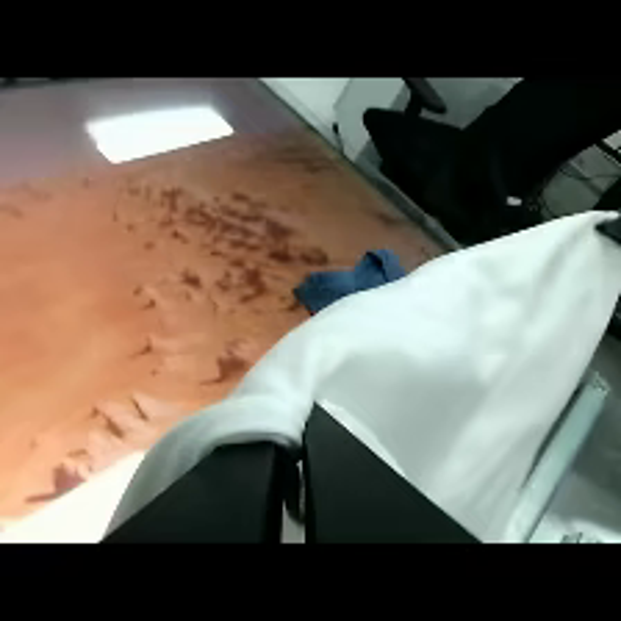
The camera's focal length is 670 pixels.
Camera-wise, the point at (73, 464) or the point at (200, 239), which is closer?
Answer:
the point at (73, 464)
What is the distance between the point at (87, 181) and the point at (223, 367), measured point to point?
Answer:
31.7cm
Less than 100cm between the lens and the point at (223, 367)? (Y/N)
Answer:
Y
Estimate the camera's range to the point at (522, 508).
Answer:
87.7cm
